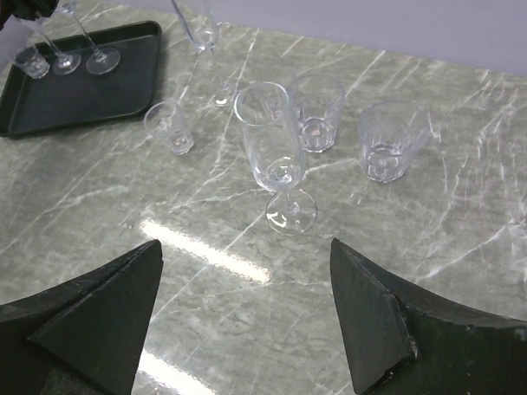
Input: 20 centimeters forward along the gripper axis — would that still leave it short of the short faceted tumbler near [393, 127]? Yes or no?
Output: yes
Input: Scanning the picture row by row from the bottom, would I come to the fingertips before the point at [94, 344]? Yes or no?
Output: no
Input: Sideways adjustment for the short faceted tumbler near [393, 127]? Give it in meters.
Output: right 0.211
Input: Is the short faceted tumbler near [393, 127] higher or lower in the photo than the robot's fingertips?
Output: higher
